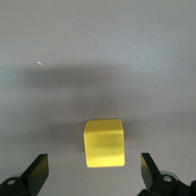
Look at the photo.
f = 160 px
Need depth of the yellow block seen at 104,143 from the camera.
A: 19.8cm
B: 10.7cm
A
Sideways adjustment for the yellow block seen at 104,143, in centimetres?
right by 1.0cm
